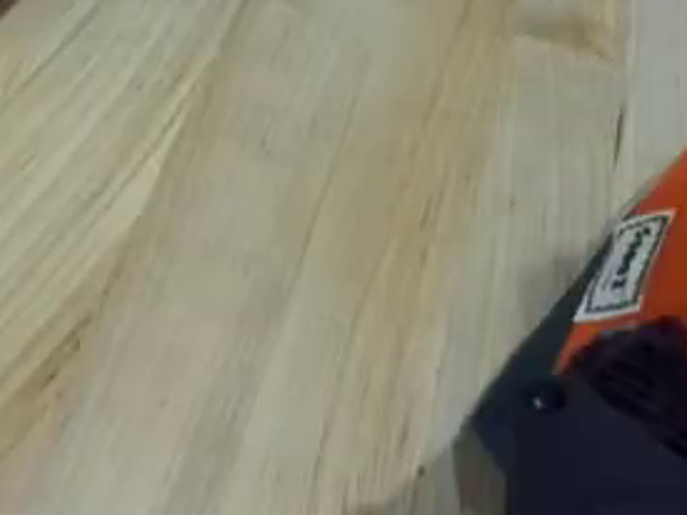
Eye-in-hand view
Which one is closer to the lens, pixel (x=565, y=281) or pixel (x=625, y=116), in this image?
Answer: Pixel (x=565, y=281)
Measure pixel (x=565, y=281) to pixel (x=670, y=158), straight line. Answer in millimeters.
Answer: 75 millimetres
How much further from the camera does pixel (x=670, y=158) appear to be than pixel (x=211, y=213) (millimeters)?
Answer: 49 millimetres
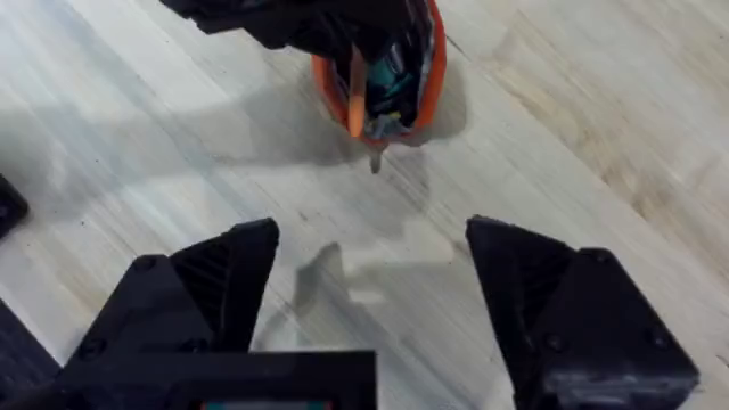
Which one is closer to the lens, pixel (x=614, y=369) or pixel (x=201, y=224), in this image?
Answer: Pixel (x=614, y=369)
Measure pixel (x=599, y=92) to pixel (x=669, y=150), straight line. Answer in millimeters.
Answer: 80 millimetres
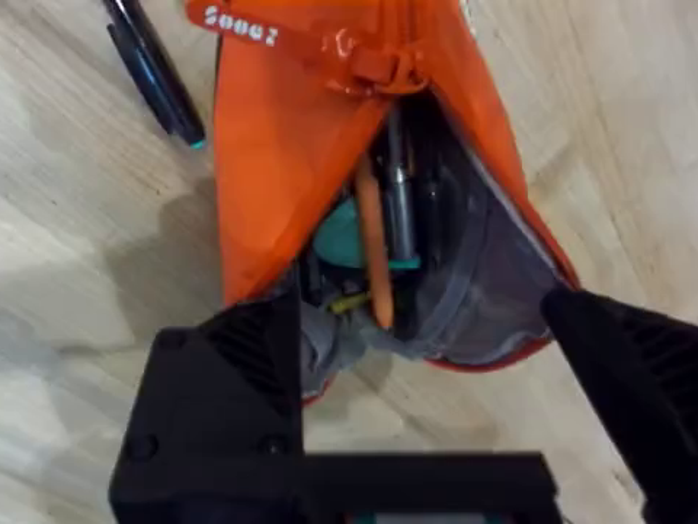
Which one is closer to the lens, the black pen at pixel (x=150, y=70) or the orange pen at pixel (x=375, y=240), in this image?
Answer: The black pen
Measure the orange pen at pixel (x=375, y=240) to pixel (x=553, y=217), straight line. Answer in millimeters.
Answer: 136 millimetres
